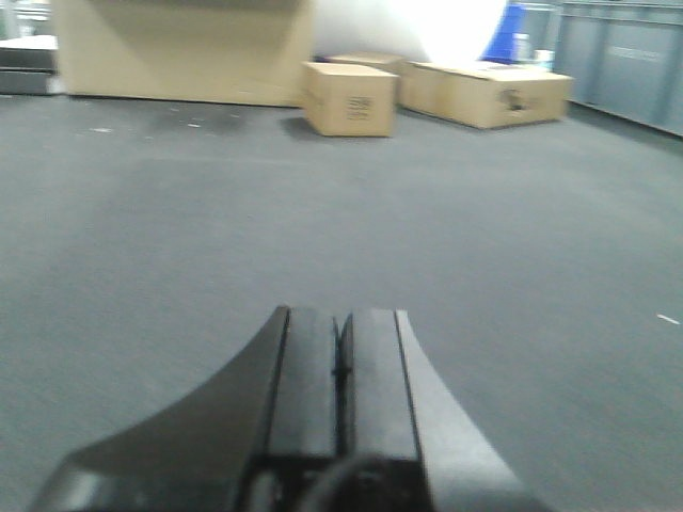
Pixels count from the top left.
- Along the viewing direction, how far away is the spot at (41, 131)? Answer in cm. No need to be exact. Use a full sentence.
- The camera is separated from the spot at (41, 131) by 74 centimetres.
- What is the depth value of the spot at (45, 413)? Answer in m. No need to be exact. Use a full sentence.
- The distance between the lens and the spot at (45, 413) is 0.26 metres.
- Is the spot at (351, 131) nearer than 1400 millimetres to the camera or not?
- yes
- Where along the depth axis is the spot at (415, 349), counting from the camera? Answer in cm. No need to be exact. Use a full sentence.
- In camera coordinates, the spot at (415, 349) has a depth of 11 centimetres.
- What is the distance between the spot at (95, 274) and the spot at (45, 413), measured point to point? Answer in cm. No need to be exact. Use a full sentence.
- As the crow flies, the spot at (95, 274) to the spot at (45, 413) is 14 centimetres.
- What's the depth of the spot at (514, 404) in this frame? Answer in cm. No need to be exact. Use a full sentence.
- From where the picture was taken, the spot at (514, 404) is about 29 centimetres away.
